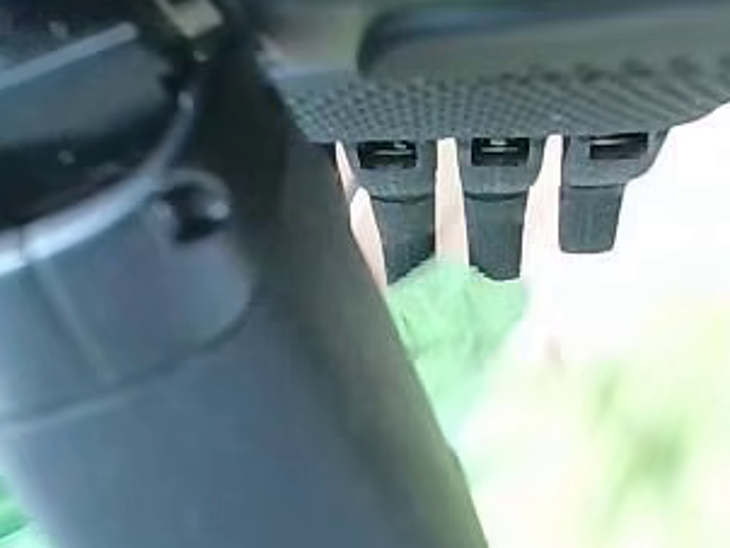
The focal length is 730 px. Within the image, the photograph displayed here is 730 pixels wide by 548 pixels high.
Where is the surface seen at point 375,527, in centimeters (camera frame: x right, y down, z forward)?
(0.1, 2.3, 6.4)

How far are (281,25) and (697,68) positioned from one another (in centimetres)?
3.4

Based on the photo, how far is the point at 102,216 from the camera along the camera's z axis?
0.05m

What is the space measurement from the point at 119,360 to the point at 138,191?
1.2cm

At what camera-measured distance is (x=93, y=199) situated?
0.05 m

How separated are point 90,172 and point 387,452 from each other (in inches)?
1.30

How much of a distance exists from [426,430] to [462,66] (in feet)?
0.11

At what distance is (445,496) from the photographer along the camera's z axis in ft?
0.23

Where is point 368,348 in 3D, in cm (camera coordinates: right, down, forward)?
(0.0, 0.7, 6.4)

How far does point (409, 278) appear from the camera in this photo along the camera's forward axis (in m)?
0.19

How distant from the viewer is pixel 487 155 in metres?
0.12

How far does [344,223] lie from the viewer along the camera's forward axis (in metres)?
0.07

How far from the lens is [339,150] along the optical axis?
0.12 meters

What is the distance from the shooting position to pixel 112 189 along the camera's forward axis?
1.98 inches

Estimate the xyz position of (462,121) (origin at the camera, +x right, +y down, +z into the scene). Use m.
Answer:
(0.010, -0.016, 0.078)

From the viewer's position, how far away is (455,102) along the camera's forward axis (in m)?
0.07
